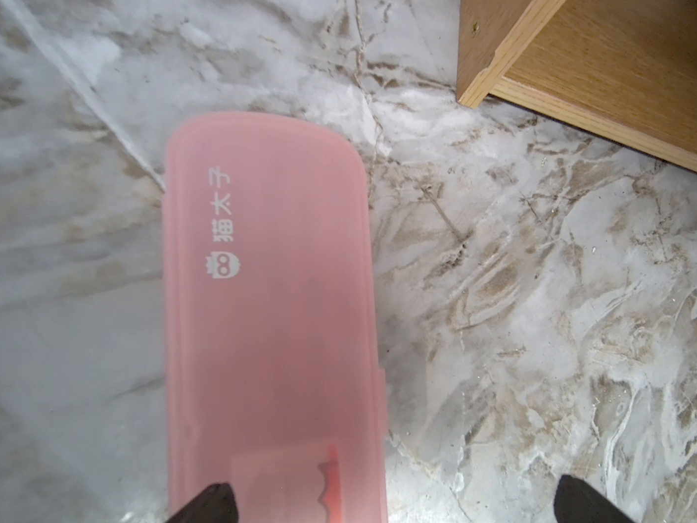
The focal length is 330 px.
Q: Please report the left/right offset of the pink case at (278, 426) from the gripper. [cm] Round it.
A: 4 cm to the left
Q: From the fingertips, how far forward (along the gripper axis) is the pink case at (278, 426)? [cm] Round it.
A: Approx. 3 cm
